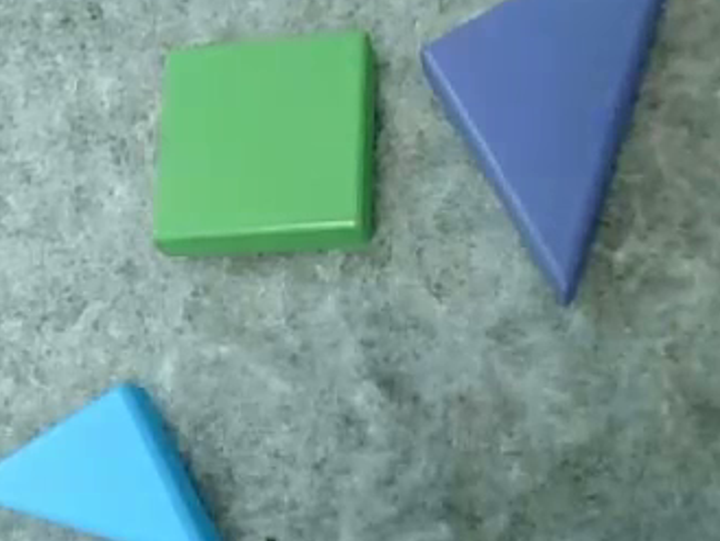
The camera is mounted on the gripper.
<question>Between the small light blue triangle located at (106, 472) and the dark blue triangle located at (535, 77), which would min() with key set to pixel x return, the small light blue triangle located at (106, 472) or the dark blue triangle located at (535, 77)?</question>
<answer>the small light blue triangle</answer>
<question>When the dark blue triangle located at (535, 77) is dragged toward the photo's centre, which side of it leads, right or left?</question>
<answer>left</answer>
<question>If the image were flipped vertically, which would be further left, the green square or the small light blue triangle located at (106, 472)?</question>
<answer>the small light blue triangle</answer>
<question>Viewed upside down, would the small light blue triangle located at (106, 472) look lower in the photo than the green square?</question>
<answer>no</answer>
